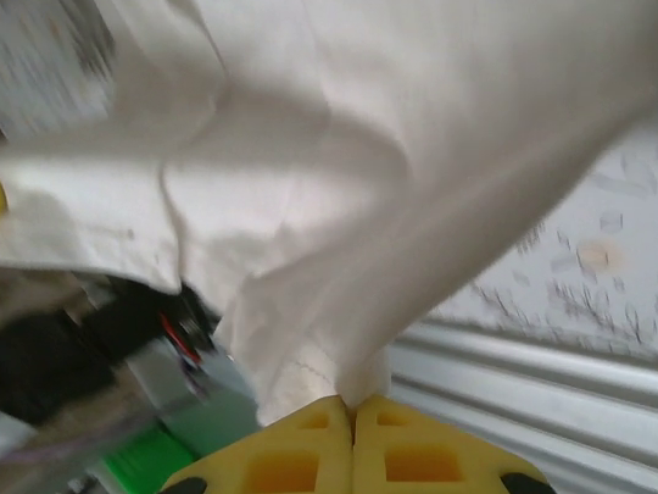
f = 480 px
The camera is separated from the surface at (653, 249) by 0.131 metres.
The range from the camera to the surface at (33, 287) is 0.688 metres.
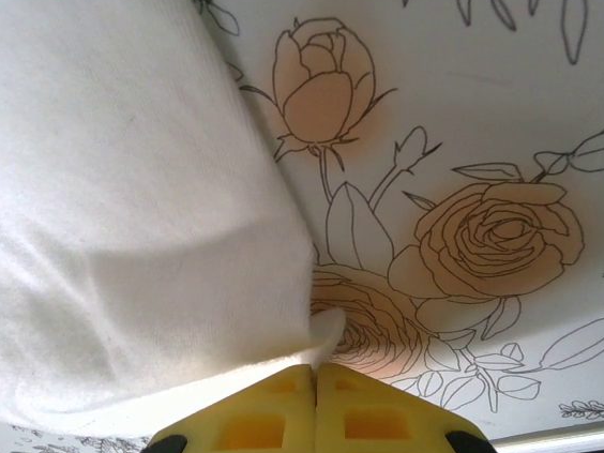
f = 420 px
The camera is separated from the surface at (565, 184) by 0.061 metres.
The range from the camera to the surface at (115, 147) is 0.076 metres.
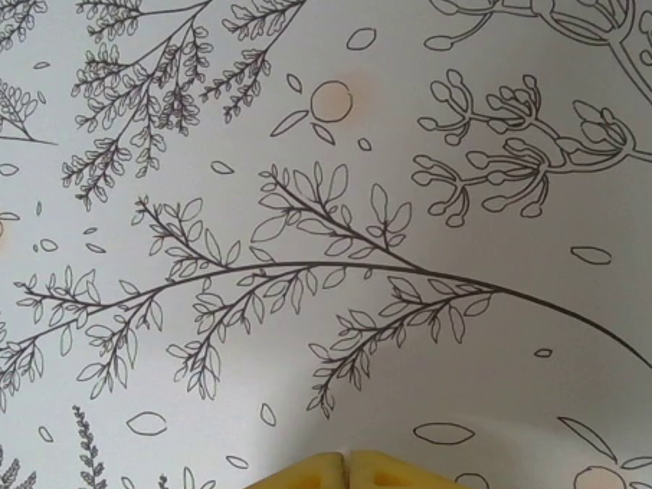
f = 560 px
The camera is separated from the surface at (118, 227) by 0.132 metres.
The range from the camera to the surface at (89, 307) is 0.134 metres.
